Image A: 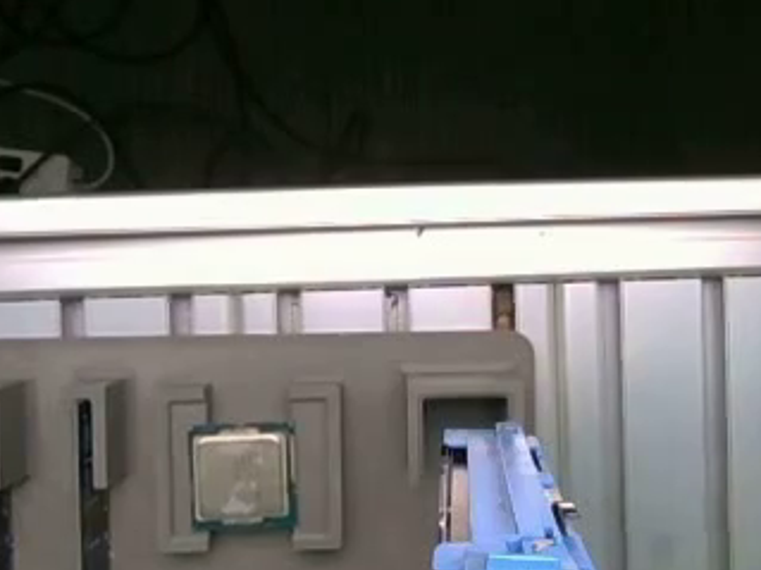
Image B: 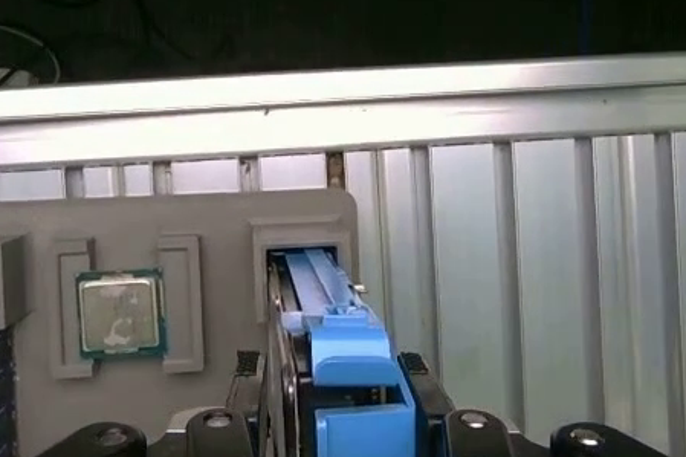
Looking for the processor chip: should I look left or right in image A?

Left

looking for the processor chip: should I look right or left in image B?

Left

